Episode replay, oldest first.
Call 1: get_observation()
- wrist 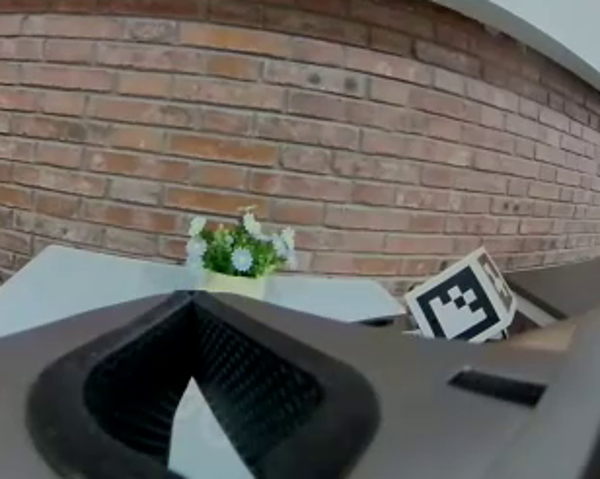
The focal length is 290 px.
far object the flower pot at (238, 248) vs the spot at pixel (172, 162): spot at pixel (172, 162)
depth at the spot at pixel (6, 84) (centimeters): 35.1
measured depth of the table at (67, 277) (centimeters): 45.5
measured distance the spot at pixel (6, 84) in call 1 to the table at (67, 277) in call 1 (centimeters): 45.7
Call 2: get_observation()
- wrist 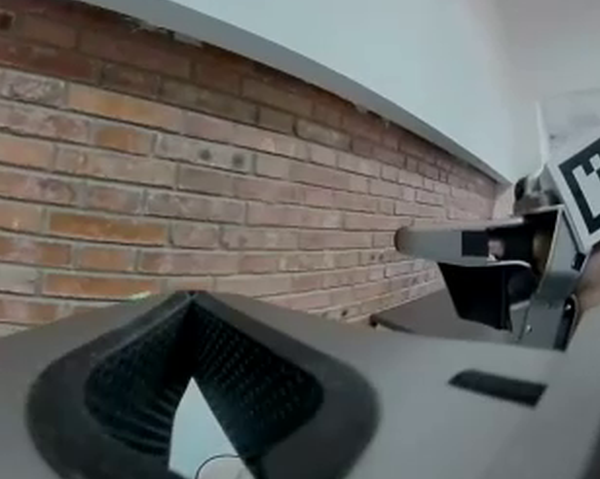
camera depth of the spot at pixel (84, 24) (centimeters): 32.7
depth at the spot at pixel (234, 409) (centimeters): 9.8
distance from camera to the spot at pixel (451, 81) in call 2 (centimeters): 112.3
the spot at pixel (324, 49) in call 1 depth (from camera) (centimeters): 55.9
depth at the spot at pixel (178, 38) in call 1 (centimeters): 45.1
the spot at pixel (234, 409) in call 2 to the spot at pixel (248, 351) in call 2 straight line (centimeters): 2.6
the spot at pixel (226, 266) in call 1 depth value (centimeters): 48.4
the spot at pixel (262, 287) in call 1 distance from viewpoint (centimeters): 54.4
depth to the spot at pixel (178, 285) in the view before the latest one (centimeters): 56.9
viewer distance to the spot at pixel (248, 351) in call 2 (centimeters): 9.0
